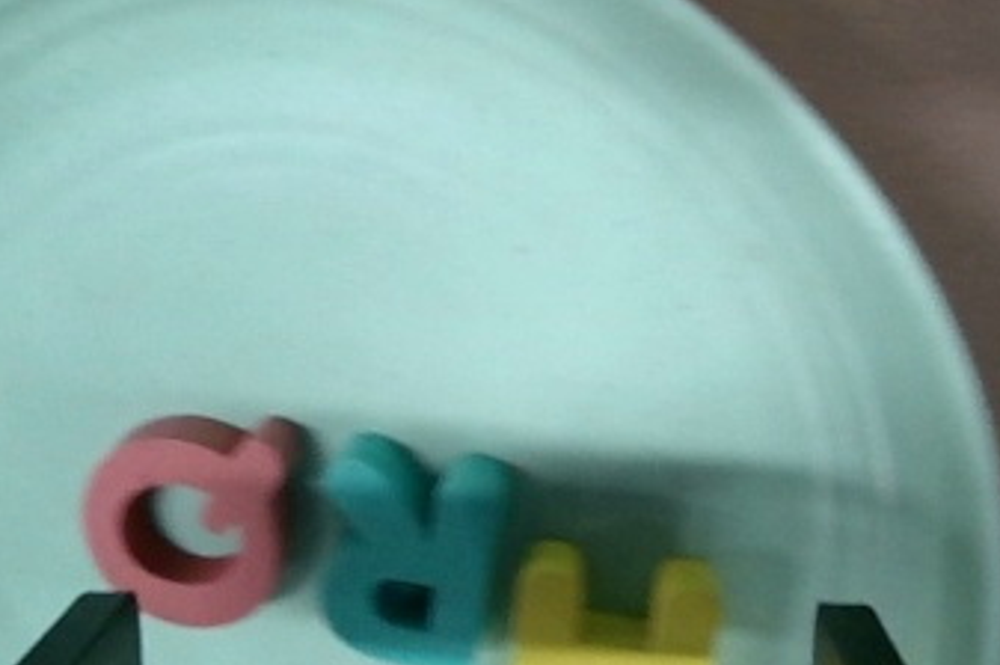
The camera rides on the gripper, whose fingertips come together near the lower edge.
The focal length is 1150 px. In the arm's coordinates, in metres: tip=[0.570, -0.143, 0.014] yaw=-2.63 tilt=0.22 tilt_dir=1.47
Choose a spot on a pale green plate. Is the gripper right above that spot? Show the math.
Pale green plate: at (111, 132)
Spot straight below the gripper: (488, 633)
Gap right in the image ≈ -0.054 m
Gap up in the image ≈ 0.073 m
Image right, in the arm's axes = (cos(yaw), sin(yaw)) = (cos(-2.63), sin(-2.63)) = (-0.872, -0.490)
Image up, in the arm's axes = (-sin(yaw), cos(yaw)) = (0.490, -0.872)
Move = gap right · image right + gap up · image up = -0.054 · (-0.872, -0.490) + 0.073 · (0.490, -0.872) = (0.083, -0.037) m
Goal = tip + move = (0.570, -0.143) + (0.083, -0.037) = (0.653, -0.180) m
Distance to move = √(0.083² + (-0.037)²) = 0.091 m
Lined up (within 0.02 m)? 0.091 ≥ 0.02, so no
